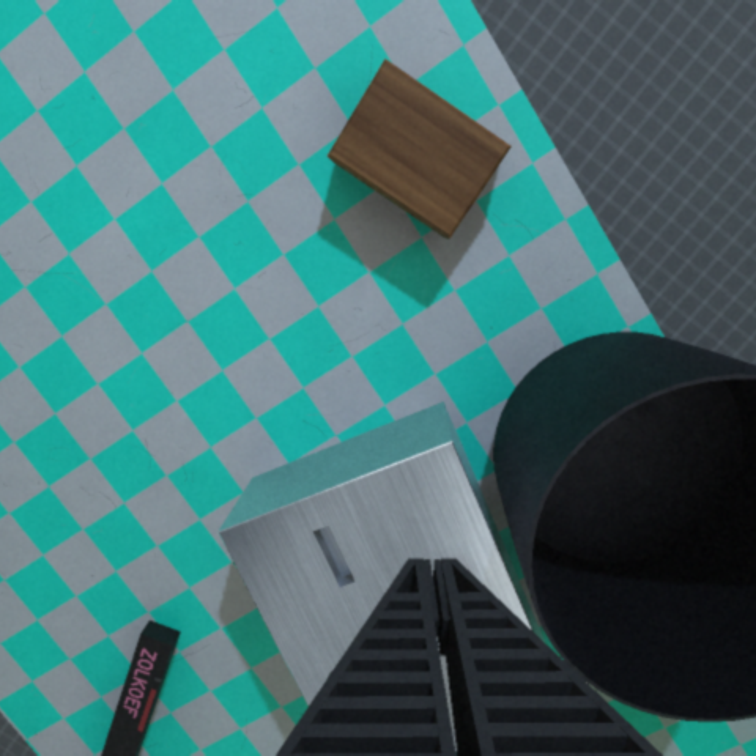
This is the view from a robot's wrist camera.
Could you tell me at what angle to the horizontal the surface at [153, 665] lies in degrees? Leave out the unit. 0
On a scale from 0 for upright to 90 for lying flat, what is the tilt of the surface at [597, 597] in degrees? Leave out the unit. 2
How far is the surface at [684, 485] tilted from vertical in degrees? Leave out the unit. 90
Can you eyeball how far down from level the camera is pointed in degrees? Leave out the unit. 77
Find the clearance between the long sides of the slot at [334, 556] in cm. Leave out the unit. 0.7
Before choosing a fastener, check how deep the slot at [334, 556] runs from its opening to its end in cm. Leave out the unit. 0.8
